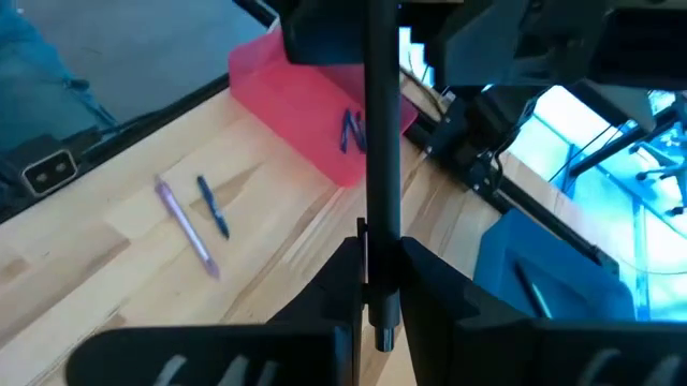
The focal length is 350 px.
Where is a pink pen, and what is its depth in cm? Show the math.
Position in the image: (163, 189)
Edges: (155, 177), (217, 278)
Size in the image = sqrt((217 - 155)^2 + (278 - 177)^2) = 119 px
Physical size ≈ 14.3 cm
Distance = focal length * physical size / size in the image = 350 * 14.3 / 119 = 42.1 cm
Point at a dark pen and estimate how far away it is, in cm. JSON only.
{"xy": [206, 191], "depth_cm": 42.7}
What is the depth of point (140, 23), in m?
1.586
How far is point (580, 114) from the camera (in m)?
3.140
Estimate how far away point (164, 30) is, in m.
1.628
